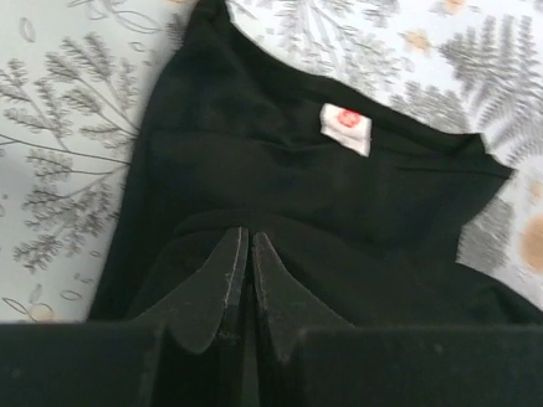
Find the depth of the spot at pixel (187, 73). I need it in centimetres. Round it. approx. 23 cm
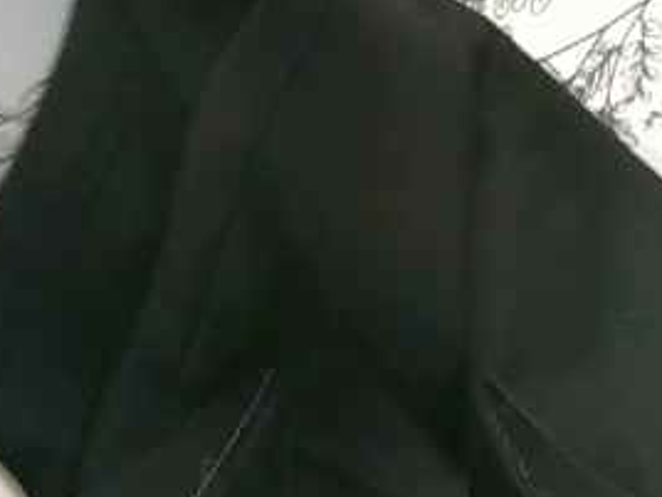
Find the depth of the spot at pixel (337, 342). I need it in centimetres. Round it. approx. 15 cm
